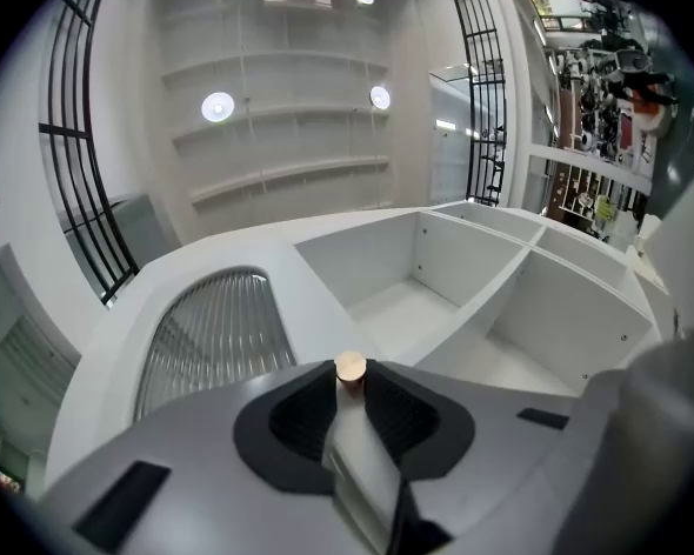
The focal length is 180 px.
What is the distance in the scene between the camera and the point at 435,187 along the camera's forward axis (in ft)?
15.343

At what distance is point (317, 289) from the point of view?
0.205m

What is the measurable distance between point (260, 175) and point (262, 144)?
69.5cm

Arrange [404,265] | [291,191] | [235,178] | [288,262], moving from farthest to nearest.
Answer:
[291,191]
[235,178]
[404,265]
[288,262]

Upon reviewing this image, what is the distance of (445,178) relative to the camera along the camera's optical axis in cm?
466.1

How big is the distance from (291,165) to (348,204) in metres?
1.827

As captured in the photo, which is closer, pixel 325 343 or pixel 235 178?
pixel 325 343

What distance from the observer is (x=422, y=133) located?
355.5cm

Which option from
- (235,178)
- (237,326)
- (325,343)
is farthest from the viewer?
(235,178)

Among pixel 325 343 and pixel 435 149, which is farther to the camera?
pixel 435 149

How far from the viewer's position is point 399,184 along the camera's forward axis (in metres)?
4.909

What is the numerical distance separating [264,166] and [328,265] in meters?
4.104

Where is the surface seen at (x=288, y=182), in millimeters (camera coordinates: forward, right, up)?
(3702, -1345, 2197)

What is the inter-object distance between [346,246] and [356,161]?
4802mm

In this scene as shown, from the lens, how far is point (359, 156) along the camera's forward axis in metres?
4.148

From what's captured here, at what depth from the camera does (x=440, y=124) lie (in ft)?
12.008

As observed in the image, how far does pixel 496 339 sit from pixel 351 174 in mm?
4901

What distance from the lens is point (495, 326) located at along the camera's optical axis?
0.383 m

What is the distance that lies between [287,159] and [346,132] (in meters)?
1.647

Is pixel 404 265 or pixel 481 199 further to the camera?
pixel 481 199

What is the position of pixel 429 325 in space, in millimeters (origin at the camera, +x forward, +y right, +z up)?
(452, 227, -131)

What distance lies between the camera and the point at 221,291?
8.87 inches

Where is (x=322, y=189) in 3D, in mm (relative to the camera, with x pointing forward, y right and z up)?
(4170, -604, 2213)
